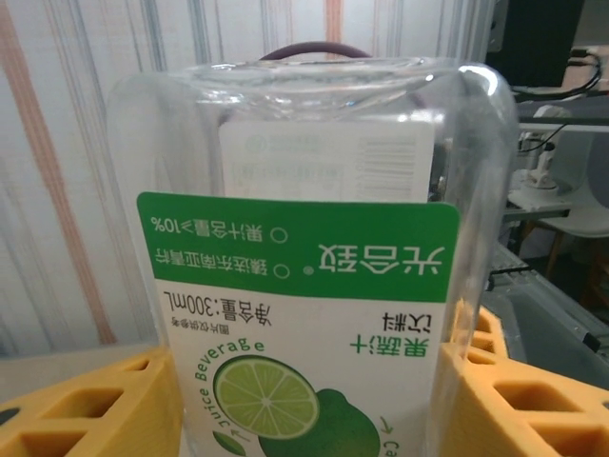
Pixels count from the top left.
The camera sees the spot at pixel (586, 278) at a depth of 214.0 cm.
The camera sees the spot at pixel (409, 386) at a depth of 7.1 cm.
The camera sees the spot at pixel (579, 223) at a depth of 166.8 cm.
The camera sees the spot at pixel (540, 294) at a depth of 87.0 cm.
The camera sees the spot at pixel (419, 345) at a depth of 6.7 cm.
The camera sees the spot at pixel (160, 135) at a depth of 6.5 cm.
